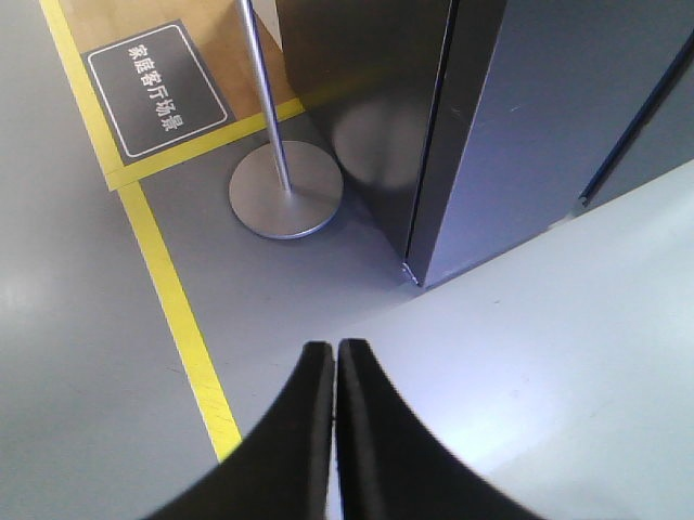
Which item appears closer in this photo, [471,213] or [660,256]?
[471,213]

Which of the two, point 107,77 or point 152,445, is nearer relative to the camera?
point 152,445

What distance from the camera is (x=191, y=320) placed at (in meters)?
1.157

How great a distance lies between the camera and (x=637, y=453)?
3.293 feet

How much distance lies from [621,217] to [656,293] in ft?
0.613

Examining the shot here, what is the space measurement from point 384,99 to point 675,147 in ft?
2.314

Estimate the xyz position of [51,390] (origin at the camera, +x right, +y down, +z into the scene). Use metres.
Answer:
(-0.576, 0.307, 1.110)

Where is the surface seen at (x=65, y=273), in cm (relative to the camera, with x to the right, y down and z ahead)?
(-60.6, 7.3, 122.5)

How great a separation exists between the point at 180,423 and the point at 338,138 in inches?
26.71

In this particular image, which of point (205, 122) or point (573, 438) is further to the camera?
point (205, 122)

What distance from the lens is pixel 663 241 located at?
1.195 meters

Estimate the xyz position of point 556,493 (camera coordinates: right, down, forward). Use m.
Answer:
(0.410, 0.460, 0.984)

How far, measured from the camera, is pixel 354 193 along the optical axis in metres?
1.269

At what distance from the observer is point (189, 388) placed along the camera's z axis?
3.589ft

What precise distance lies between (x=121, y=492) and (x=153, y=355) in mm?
258

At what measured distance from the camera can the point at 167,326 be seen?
1153 millimetres

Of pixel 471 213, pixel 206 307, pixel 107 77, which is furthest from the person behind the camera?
pixel 107 77

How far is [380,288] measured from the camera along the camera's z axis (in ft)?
3.828

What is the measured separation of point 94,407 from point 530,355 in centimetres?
88.8

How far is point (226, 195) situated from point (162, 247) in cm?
19.2

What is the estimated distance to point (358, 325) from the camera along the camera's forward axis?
1134 millimetres

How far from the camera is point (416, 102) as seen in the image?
29.09 inches

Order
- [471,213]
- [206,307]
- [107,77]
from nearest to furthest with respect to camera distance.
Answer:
[471,213] → [206,307] → [107,77]
